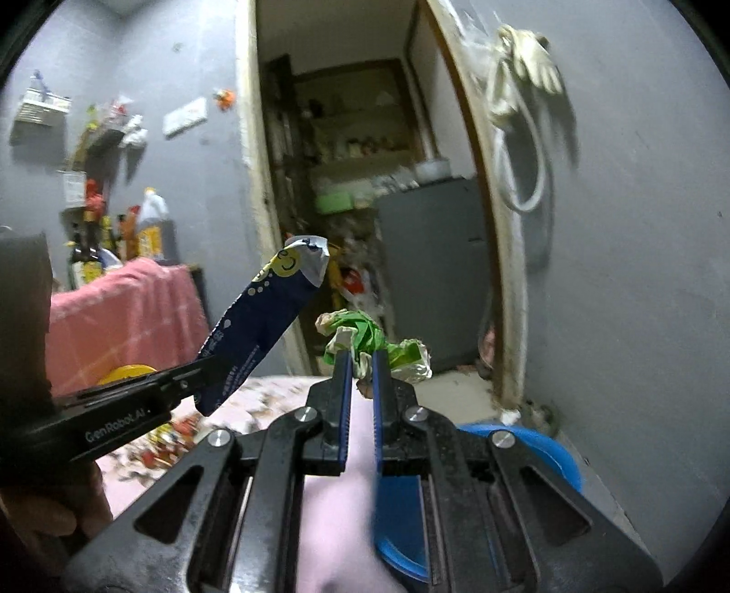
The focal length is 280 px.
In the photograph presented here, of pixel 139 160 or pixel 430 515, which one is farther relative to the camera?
pixel 139 160

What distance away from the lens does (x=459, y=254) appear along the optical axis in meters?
1.12

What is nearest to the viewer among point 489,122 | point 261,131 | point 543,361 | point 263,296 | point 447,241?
point 263,296

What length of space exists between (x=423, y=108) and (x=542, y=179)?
1431mm

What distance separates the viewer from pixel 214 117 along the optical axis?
0.67 metres

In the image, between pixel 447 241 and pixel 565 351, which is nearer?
pixel 565 351

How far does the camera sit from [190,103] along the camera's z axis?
2.119 ft

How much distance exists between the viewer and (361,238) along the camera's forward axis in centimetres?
169.8

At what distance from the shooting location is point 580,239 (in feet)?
1.81

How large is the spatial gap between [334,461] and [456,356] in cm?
127.2

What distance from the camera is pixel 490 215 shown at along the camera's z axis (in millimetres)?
809

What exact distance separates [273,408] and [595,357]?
0.76 meters

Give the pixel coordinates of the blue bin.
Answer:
[539, 449]

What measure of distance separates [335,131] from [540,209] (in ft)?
5.47

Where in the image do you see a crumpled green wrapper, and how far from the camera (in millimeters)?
(365, 335), 142 millimeters

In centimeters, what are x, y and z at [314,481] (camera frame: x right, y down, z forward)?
(-4.4, 18.7, 22.4)

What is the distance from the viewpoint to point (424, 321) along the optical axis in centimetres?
117.9

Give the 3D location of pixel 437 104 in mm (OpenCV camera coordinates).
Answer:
(471, -1121, 1381)

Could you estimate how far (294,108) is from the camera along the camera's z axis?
144.2cm
